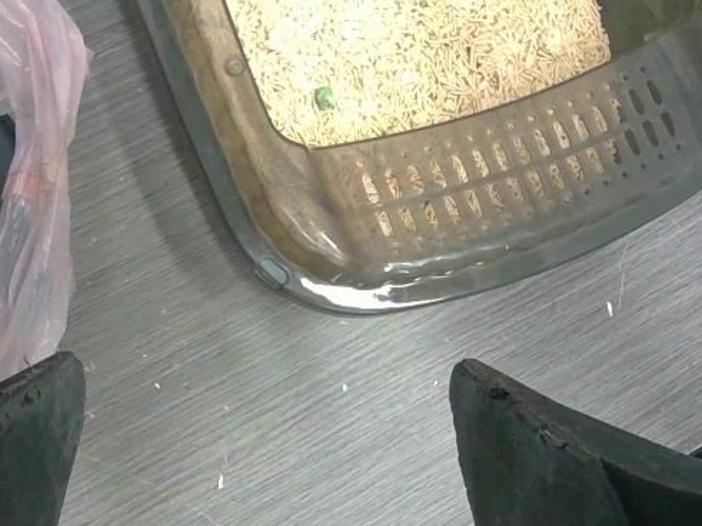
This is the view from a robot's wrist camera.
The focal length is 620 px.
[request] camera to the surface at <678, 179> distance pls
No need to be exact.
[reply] about 29 cm
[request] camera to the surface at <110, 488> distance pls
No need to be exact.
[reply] about 28 cm
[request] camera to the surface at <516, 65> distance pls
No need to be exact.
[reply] about 34 cm
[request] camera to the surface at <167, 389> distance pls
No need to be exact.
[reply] about 30 cm
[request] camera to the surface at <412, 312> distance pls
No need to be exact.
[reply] about 33 cm
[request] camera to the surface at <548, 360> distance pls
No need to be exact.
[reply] about 35 cm
